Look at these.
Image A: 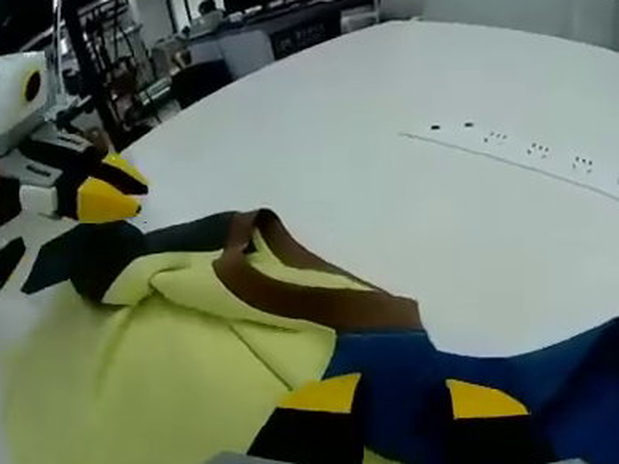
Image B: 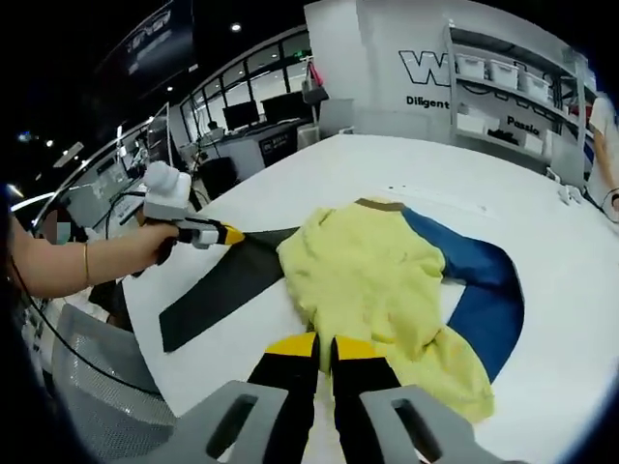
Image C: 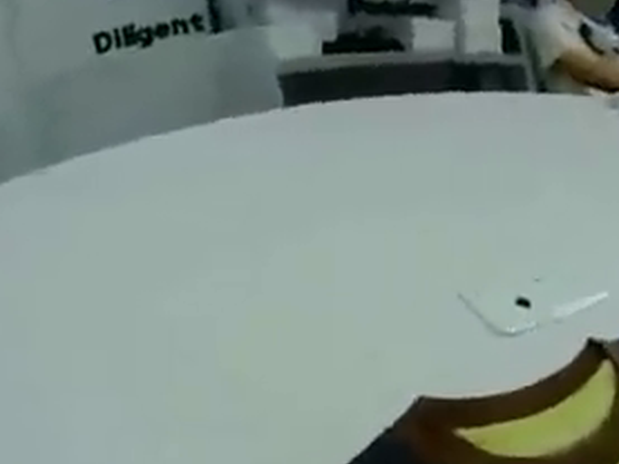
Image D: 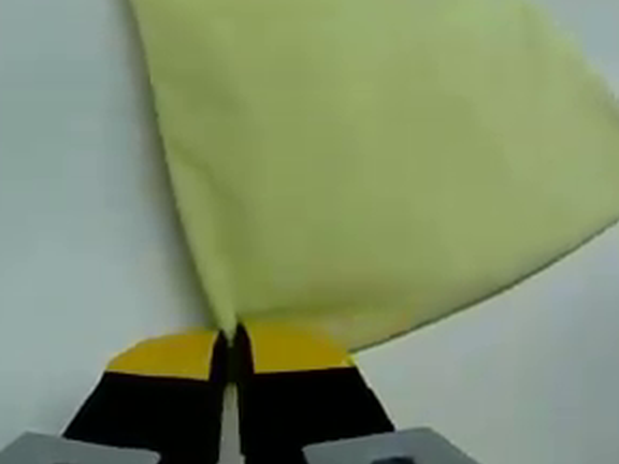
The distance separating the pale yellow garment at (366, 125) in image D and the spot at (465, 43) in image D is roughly 0.13 metres.
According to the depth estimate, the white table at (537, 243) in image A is 0.17 metres from the camera.
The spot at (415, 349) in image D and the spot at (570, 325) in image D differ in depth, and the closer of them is the spot at (415, 349) in image D.
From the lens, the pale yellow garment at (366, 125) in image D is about 0.19 metres away.
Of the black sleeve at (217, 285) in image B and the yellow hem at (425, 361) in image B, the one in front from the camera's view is the yellow hem.
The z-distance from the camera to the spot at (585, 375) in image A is 0.10 metres.
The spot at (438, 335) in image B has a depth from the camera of 0.17 metres.
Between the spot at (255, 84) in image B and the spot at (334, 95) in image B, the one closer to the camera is the spot at (334, 95) in image B.
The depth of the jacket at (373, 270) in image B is 0.26 metres.
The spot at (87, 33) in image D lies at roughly 0.16 metres from the camera.
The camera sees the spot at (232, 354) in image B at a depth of 0.21 metres.
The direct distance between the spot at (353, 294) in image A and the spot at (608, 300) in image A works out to 0.14 metres.
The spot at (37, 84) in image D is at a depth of 0.14 metres.
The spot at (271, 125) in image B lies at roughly 2.06 metres from the camera.
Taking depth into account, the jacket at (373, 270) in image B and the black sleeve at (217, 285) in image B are 0.24 metres apart.
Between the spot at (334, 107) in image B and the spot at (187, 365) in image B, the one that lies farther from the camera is the spot at (334, 107) in image B.
